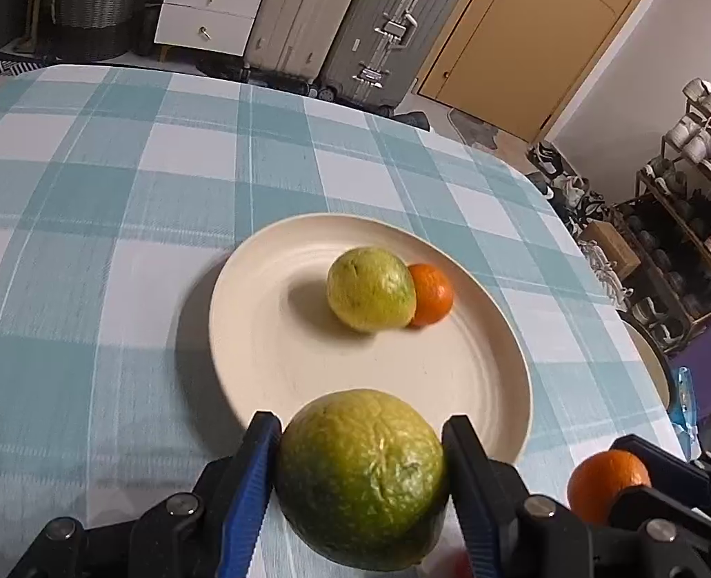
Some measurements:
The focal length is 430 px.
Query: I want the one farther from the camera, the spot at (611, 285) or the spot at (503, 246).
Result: the spot at (611, 285)
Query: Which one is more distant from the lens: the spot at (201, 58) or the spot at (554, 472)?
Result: the spot at (201, 58)
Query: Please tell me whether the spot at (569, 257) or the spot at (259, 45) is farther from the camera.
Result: the spot at (259, 45)
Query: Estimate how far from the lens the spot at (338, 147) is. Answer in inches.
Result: ~15.9 inches
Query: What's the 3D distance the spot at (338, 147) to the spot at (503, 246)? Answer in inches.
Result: ~7.5 inches
